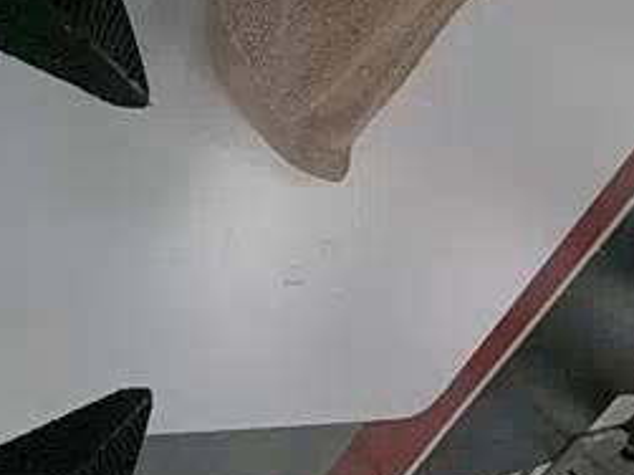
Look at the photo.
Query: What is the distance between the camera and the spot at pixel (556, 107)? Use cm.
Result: 42.2cm.
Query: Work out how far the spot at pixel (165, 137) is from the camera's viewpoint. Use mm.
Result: It's about 272mm away.
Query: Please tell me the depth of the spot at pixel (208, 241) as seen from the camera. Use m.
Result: That's 0.318m.
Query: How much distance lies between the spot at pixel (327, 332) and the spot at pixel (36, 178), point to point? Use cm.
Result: 23.8cm or so.
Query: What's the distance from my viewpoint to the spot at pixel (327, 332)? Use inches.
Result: That's 16.8in.
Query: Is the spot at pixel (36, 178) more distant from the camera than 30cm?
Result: No.
